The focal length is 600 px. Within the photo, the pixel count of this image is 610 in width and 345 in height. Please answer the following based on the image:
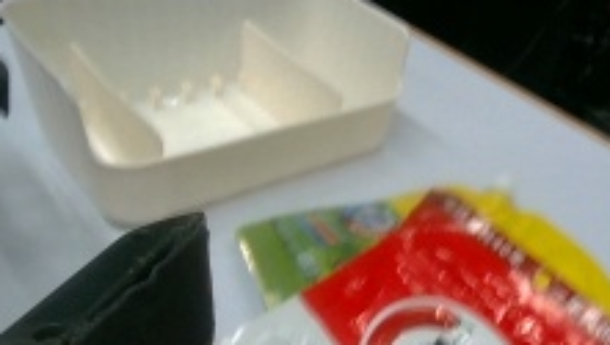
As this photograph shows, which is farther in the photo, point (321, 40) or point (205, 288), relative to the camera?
point (321, 40)

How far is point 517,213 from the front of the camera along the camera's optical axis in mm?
391

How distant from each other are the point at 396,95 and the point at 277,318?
0.204 metres

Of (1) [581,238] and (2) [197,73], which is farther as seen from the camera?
(2) [197,73]

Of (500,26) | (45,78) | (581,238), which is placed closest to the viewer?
(45,78)

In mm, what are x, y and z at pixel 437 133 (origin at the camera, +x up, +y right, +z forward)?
(33, 113, 500)

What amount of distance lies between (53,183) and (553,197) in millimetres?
345

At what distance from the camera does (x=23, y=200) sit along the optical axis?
0.381m

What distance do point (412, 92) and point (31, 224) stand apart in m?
0.337

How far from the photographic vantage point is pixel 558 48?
1.513 metres

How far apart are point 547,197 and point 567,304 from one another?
0.195 metres

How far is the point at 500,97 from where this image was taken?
57.2 cm

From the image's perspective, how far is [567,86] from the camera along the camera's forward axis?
1.805 meters

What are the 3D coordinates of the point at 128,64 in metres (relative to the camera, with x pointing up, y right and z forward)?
(0.074, -0.120, 0.450)

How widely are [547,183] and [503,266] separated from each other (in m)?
0.198

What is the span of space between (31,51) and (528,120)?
0.401m

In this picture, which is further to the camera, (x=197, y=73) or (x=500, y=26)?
(x=500, y=26)

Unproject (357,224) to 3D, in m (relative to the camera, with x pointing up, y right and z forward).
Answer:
(-0.031, 0.032, 0.355)

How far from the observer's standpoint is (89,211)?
0.377 meters

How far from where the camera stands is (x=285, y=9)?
504mm

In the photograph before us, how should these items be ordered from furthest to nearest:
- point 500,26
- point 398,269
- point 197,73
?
point 500,26, point 197,73, point 398,269

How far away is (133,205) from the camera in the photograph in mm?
355

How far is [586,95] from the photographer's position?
1851 millimetres
